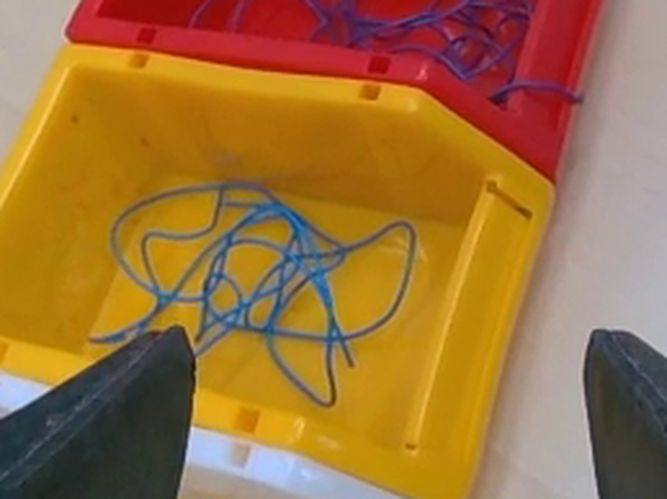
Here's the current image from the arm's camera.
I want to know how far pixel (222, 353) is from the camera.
~0.381 m.
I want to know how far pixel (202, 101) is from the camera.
~0.358 m.
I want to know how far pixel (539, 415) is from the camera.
~0.345 m.
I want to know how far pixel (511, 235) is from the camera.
~0.336 m.
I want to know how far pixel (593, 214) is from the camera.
~0.372 m.
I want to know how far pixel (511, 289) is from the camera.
~0.332 m.
